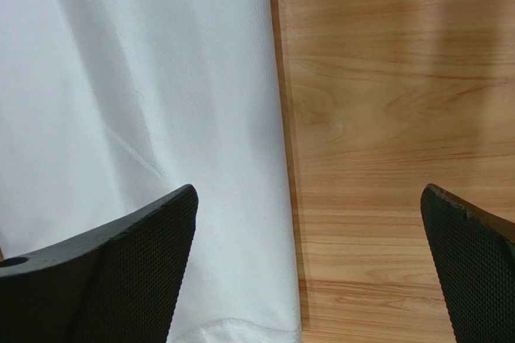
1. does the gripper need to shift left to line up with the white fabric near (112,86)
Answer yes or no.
yes
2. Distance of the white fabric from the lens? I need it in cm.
19.3
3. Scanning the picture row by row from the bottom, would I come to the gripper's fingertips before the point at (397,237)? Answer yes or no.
no
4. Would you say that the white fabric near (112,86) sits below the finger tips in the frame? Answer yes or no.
no
